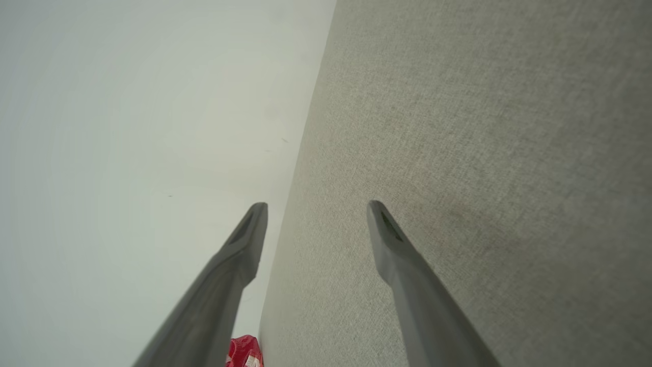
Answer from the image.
The distance from the surface at 93,50 to the surface at 503,120 is 24.1 inches.
Looking through the camera, the surface at 386,273 is about 3.2 inches away.
The front-to-back separation from the surface at 361,203 back to the surface at 93,50 is 9.1 inches.
The estimated depth of the surface at 171,69 from the camera is 18.1 inches.
